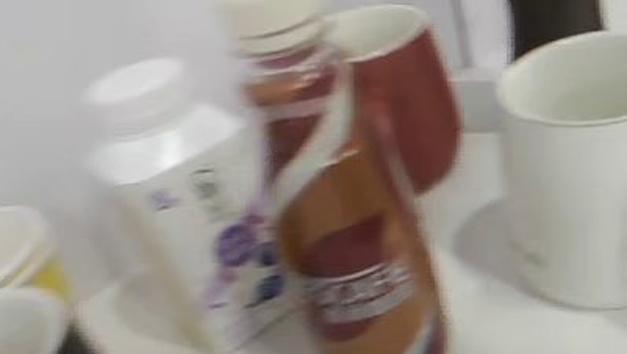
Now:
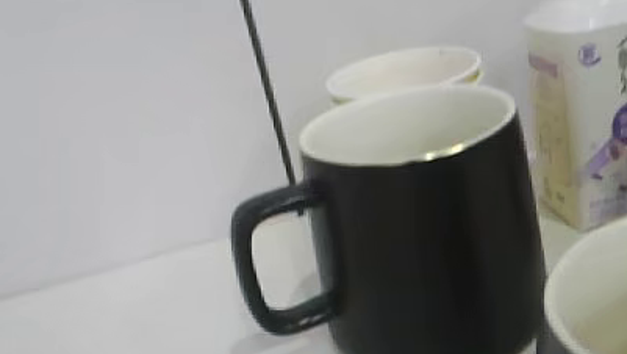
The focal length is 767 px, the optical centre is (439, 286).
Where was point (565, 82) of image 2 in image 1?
[147, 226]
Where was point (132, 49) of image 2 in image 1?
out of view
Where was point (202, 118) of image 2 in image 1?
out of view
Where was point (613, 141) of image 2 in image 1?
[221, 268]
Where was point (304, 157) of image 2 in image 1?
out of view
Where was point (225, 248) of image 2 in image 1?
out of view
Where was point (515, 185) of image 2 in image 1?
out of view
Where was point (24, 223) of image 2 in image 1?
out of view
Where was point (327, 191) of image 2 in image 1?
out of view
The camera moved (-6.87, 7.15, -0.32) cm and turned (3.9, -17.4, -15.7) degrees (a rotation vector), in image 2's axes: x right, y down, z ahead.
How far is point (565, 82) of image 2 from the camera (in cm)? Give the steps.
In image 1: (147, 226)
Lens distortion: small
Without the rotation = (147, 226) rotated by (-3.9, 17.4, 15.7) degrees = (409, 239)
Parallax in y = 239 - 82 = 157 px
Pixels from centre = 239 - 286 = -47 px
Depth = (focal length * move down - pixels from centre * move ahead) / parallax = (767 * 7.15 - (-47) * (-0.32)) / 157 = (5484.05 - 15.04) / 157 = 5469.01 / 157 = 34.8 cm
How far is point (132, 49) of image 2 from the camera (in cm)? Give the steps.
In image 1: out of view, so can't triangulate
Depth ~ 38.0 cm
